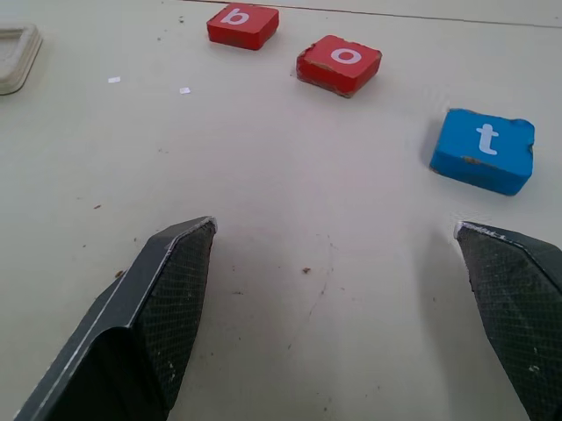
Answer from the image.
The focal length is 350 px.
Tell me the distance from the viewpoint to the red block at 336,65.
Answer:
15.7 cm
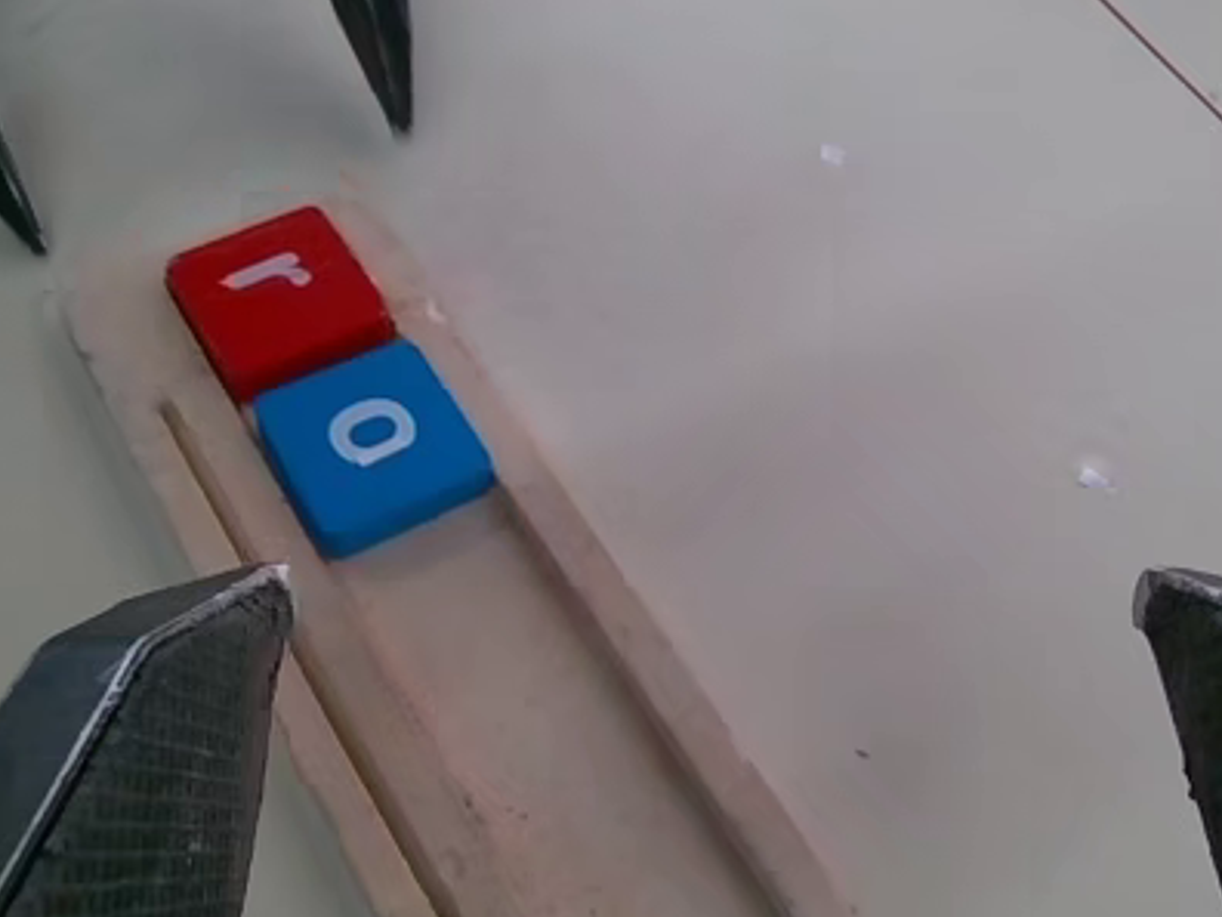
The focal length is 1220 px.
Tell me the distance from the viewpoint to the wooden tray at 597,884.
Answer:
17.8 cm
